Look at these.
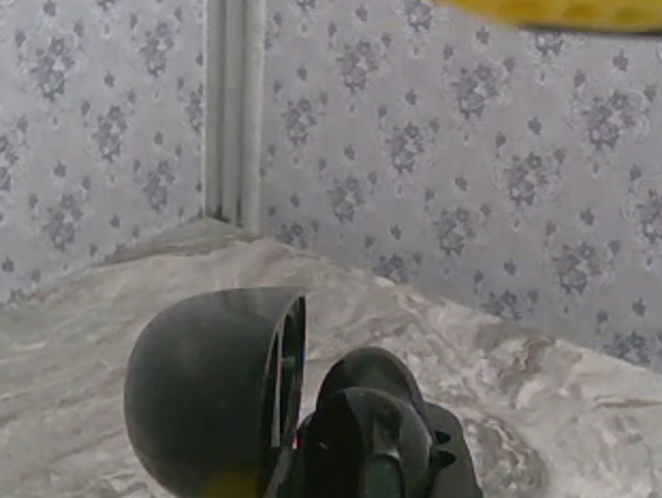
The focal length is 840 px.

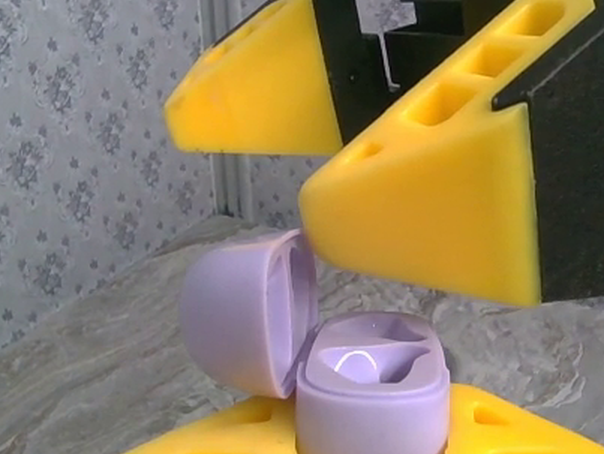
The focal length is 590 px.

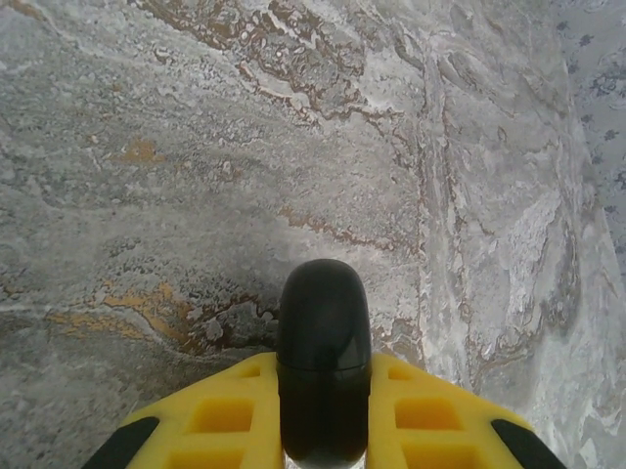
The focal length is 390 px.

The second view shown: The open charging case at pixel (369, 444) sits 2.7 inches from the camera.
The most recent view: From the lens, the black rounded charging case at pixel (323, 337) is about 2.9 inches away.
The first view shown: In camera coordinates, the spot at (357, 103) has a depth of 30.4 inches.
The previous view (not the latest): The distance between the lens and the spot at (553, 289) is 3.7 inches.
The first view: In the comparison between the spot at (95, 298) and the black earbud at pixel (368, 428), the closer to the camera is the black earbud at pixel (368, 428).
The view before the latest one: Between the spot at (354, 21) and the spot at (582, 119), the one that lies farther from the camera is the spot at (354, 21).
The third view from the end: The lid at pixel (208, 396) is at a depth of 3.0 inches.
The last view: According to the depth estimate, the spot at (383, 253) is 6.1 inches from the camera.
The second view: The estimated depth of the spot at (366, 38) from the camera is 7.9 inches.
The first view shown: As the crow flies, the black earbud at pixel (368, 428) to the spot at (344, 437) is 0.1 inches.
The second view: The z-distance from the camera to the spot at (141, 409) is 21.2 inches.
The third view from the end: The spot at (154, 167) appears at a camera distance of 31.2 inches.
